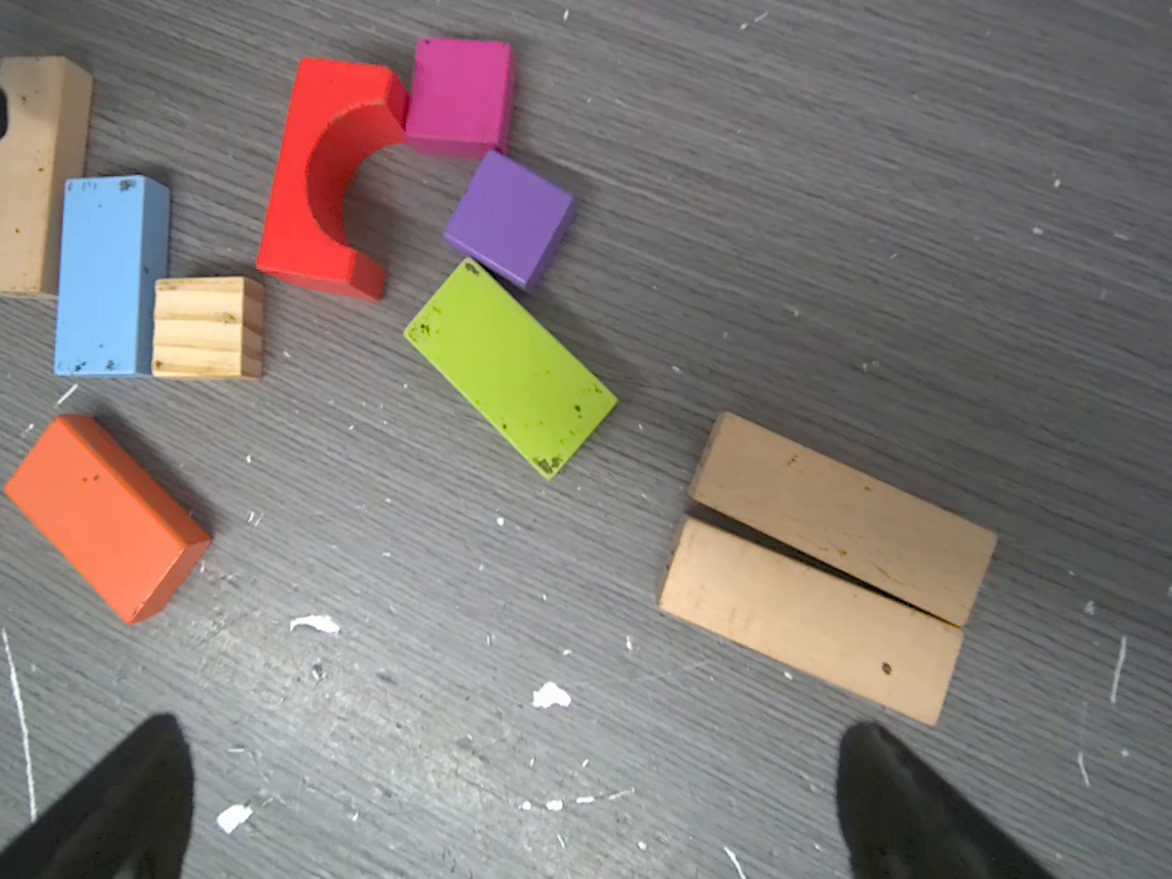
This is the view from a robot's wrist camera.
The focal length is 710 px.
Input: Estimate the camera's range to the purple block @ (513, 216). Say it as you would aloud.
Output: twenty-one centimetres
Input: Estimate the camera's range to the orange block @ (128, 536). Say it as you would aloud.
Output: twenty-two centimetres
Input: Estimate the camera's range to the tan plank @ (893, 541). Say it as you would aloud.
Output: nineteen centimetres
Input: Estimate the camera's range to the magenta cube @ (465, 75). Say it as you would aloud.
Output: twenty-two centimetres
Input: The purple block @ (513, 216): how wide? Say it as you would aloud.
Output: three centimetres
